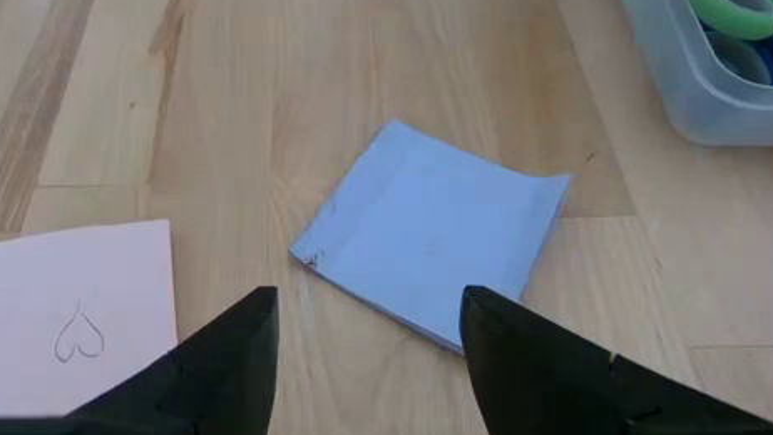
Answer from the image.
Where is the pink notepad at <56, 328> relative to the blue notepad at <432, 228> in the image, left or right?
Left.
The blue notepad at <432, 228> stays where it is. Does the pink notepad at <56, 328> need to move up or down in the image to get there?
Up.
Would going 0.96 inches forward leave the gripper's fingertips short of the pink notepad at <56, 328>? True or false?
True.
